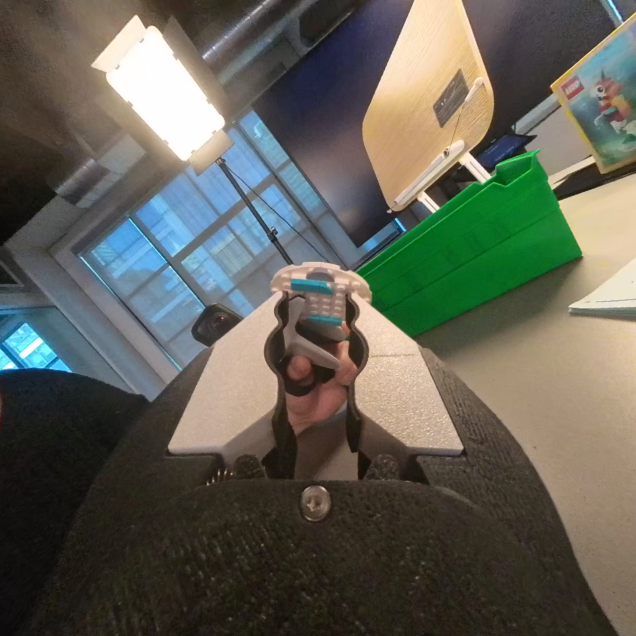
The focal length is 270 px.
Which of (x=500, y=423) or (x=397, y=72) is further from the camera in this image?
(x=397, y=72)

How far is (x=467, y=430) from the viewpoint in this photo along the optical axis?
0.219 feet

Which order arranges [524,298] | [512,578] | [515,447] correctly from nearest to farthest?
[512,578]
[515,447]
[524,298]

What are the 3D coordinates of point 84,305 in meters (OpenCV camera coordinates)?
(-2.483, -0.132, 2.835)

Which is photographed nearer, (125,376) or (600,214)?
(600,214)

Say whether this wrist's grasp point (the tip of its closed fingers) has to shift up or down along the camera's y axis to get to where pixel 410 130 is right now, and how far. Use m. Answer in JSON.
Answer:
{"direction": "up", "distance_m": 0.352}

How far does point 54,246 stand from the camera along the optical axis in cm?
286.2

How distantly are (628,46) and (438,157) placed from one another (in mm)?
210

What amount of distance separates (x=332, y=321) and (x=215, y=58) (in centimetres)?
285.4

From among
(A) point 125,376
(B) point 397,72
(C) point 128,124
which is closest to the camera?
(B) point 397,72

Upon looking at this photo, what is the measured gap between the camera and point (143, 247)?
9.755 feet

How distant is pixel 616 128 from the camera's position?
329mm

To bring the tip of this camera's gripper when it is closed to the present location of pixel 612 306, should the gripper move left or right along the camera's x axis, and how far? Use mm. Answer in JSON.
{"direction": "right", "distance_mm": 181}

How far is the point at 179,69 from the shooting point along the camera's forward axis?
79.9 centimetres

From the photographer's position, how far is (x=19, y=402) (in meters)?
0.269

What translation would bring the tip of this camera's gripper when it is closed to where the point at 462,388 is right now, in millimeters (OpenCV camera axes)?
(43, 34, -74)

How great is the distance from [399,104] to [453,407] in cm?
63.7

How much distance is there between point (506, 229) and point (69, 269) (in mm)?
3943

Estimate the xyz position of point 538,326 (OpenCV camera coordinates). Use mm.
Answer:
(167, 7, 202)

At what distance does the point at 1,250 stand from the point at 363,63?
3.530 m

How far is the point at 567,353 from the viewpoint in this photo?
0.163m

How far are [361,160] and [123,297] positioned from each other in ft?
9.779

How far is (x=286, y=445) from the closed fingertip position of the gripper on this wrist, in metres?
0.193

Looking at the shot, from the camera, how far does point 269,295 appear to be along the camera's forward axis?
3.063m

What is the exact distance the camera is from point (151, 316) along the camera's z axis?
10.081 ft

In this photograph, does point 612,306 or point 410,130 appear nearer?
point 612,306

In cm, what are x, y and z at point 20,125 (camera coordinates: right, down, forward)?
(-212.0, -137.2, 190.1)
